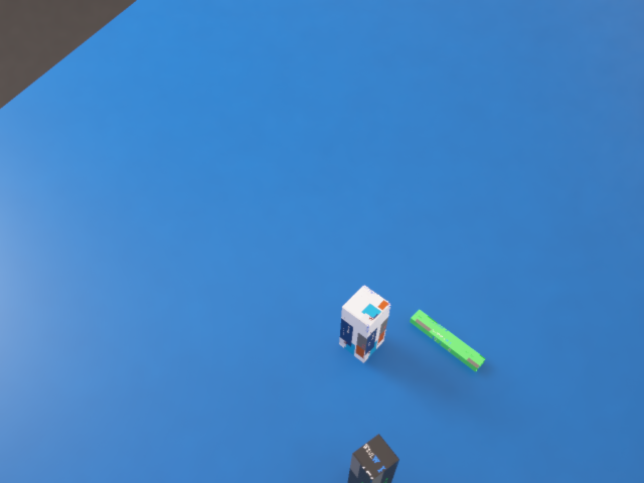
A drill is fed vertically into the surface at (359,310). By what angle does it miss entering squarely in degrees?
1 degree
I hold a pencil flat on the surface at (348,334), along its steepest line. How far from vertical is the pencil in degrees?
0 degrees
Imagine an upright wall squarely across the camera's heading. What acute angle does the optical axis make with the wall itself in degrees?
38 degrees
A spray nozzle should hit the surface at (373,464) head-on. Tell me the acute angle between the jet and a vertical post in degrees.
0 degrees
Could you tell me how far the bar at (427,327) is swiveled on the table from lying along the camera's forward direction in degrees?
48 degrees
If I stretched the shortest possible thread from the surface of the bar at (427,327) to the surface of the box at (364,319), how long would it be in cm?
2.9cm
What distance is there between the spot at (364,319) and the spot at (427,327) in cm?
7.9cm
